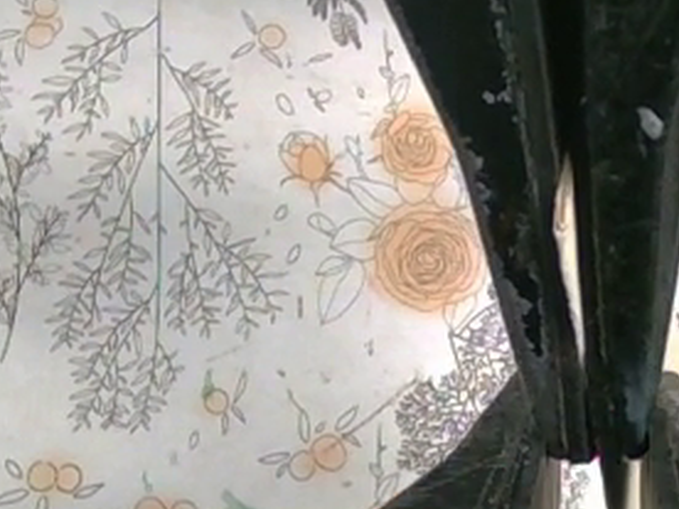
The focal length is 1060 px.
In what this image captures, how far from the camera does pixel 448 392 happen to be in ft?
1.269

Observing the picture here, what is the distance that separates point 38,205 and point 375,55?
0.126 metres

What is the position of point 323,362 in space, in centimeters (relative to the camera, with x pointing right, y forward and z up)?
(-0.4, 38.8, -3.8)

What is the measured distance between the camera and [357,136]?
0.399m

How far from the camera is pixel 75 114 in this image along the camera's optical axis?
0.399 meters

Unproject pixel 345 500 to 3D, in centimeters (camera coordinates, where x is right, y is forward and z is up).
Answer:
(0.3, 38.1, -8.6)

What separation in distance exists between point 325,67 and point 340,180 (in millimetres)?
43

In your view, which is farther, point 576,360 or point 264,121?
point 264,121

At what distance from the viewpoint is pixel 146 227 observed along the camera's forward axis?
394 millimetres

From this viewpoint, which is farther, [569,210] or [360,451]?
[360,451]

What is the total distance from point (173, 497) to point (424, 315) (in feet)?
0.342

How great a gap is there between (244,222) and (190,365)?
0.173ft

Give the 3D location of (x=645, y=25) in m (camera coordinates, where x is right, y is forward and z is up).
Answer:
(0.025, 0.084, 0.019)

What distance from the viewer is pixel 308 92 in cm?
40.2

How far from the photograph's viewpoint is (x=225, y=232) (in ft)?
1.291

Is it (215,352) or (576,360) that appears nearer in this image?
(576,360)

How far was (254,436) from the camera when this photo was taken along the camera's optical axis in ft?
1.259

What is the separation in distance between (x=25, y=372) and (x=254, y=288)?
77 millimetres

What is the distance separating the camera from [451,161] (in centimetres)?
39.9

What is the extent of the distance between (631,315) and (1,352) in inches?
12.49

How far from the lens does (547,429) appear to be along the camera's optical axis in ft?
0.371
